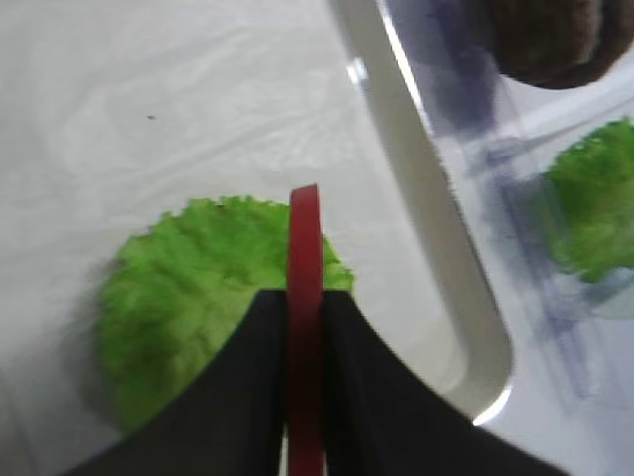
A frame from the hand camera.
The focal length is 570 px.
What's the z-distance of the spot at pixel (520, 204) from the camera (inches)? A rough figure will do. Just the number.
13
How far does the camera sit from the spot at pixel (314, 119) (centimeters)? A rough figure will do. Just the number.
29
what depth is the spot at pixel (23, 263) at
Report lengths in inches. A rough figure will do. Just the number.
10
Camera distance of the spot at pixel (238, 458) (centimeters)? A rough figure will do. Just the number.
6
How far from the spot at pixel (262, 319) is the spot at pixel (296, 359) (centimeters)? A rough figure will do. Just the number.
1
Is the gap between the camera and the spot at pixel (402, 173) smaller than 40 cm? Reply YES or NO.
YES
